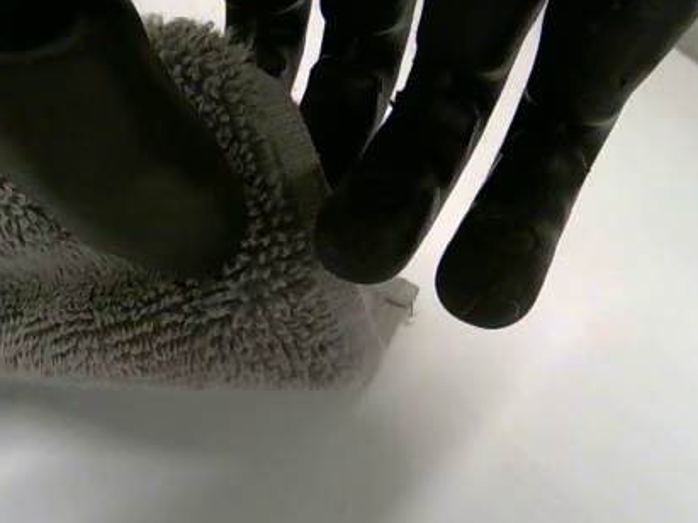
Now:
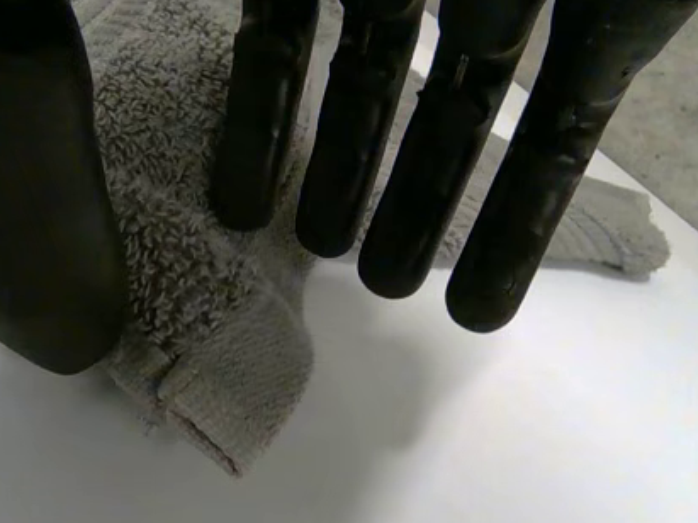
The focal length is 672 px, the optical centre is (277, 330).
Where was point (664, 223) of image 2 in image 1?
out of view
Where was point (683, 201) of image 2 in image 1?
out of view
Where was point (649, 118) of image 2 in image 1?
out of view
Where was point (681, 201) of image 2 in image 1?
out of view
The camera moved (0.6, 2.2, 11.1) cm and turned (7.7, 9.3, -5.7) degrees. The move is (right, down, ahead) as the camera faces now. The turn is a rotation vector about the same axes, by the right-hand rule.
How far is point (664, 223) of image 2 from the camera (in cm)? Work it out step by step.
In image 1: out of view, so can't triangulate
Depth by eye ≈ 51.0 cm
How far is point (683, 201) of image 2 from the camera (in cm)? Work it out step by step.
In image 1: out of view, so can't triangulate
Depth by eye ≈ 54.8 cm
